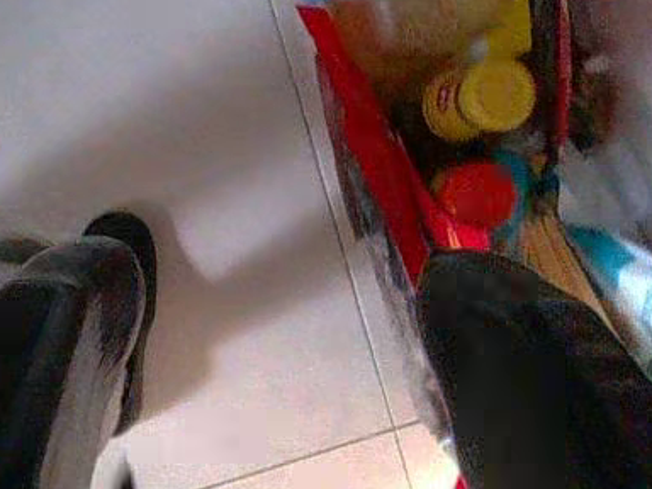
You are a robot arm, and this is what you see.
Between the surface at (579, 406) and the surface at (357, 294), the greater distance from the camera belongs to the surface at (357, 294).
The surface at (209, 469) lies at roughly 0.70 m from the camera.
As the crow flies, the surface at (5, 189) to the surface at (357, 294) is 0.35 m.
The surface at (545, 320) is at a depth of 0.08 m.
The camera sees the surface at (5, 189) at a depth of 0.60 m.
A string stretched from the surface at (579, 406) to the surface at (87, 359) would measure 0.05 m.
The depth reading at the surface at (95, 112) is 0.61 m.
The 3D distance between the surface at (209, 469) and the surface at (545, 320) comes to 0.67 m.
